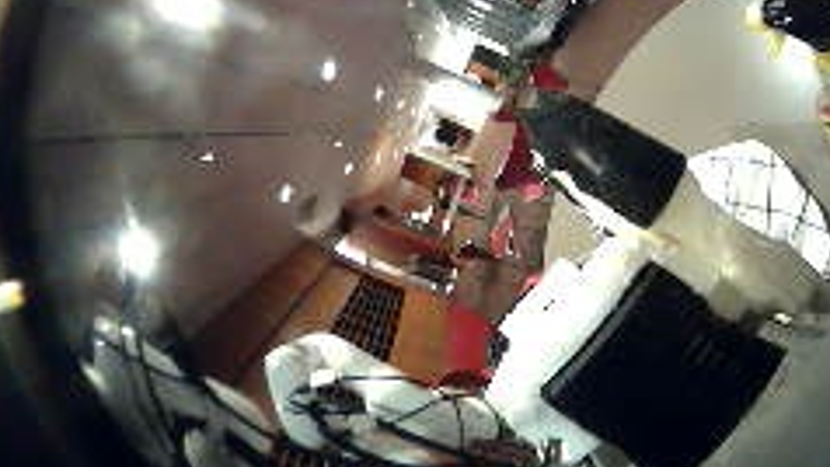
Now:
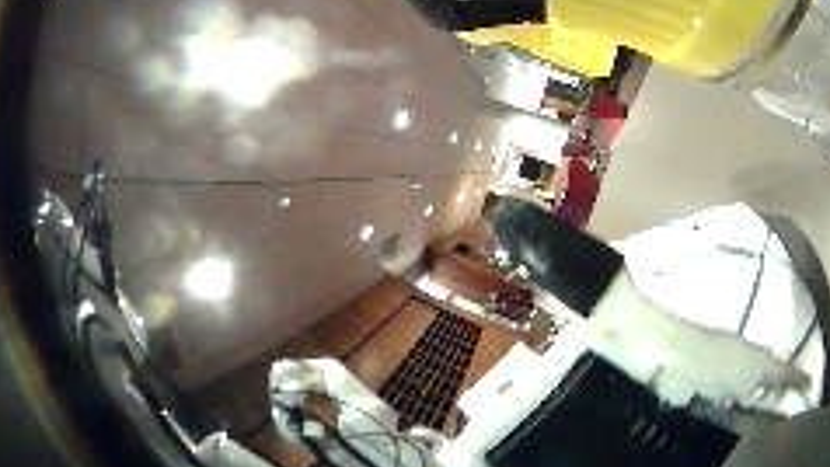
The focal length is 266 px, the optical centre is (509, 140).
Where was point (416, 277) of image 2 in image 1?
[334, 240]
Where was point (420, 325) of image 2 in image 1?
[343, 291]
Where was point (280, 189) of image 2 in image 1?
[202, 143]
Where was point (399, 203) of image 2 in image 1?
[319, 162]
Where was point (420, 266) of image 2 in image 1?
[337, 229]
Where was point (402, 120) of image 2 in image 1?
[329, 71]
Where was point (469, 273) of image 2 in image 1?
[387, 236]
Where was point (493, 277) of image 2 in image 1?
[412, 239]
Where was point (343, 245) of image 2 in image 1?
[263, 206]
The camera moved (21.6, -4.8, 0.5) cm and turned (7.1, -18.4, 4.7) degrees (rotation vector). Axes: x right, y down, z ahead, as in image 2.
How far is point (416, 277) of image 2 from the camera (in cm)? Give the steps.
In image 1: (334, 240)
Lens distortion: too large to triangulate
Estimated depth ≈ 502.3 cm
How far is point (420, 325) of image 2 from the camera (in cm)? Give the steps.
In image 1: (343, 291)
Lens distortion: too large to triangulate
Estimated depth ≈ 348.3 cm
